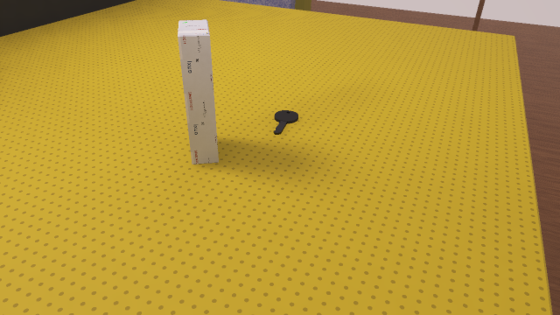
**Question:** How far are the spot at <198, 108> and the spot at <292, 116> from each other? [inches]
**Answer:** 6

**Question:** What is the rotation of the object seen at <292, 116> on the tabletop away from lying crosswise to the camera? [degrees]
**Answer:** 83

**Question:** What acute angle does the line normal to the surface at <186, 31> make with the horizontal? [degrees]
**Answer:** 89

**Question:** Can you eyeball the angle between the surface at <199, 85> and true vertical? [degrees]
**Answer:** 0

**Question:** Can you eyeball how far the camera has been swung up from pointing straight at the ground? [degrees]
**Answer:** 58

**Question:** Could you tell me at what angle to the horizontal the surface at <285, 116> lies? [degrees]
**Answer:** 1

